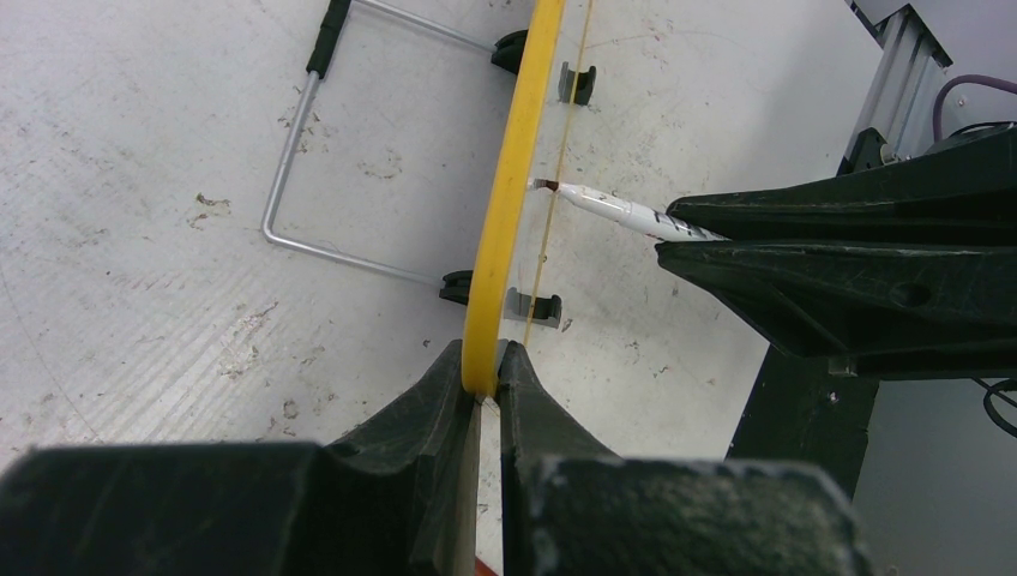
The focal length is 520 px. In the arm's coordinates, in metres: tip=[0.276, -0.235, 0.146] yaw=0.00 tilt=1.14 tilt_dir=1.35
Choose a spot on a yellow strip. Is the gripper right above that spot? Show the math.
Yellow strip: at (495, 246)
Spot straight below the gripper: (382, 374)
Error right in the picture ≈ -0.024 m (as if seen from straight overhead; perspective puts the point's pixel right of the landing spot)
Error up in the picture ≈ 0.013 m
Picture right, in the arm's axes = (cos(yaw), sin(yaw)) = (cos(0.00), sin(0.00)) = (1.000, 0.000)
Picture up, in the arm's axes = (-sin(yaw), cos(yaw)) = (0.000, 1.000)
Move = error right × picture right + error up × picture up = -0.024 × (1.000, 0.000) + 0.013 × (0.000, 1.000) = (-0.024, 0.013) m
New position = tip + move = (0.276, -0.235) + (-0.024, 0.013) = (0.252, -0.222) m
Length of the move = √((-0.024)² + 0.013²) = 0.027 m
Lined up (within 0.02 m)? 0.027 ≥ 0.02, so no
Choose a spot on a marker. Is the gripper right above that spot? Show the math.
Marker: at (637, 216)
Spot straight below the gripper: (382, 374)
Error right in the picture ≈ 0.062 m
Error up in the picture ≈ 0.054 m
Picture right, in the arm's axes = (cos(yaw), sin(yaw)) = (cos(0.00), sin(0.00)) = (1.000, 0.000)
Picture up, in the arm's axes = (-sin(yaw), cos(yaw)) = (0.000, 1.000)
Move = error right × picture right + error up × picture up = 0.062 × (1.000, 0.000) + 0.054 × (0.000, 1.000) = (0.062, 0.054) m
New position = tip + move = (0.276, -0.235) + (0.062, 0.054) = (0.338, -0.181) m
Length of the move = √(0.062² + 0.054²) = 0.082 m
Lined up (within 0.02 m)? 0.082 ≥ 0.02, so no
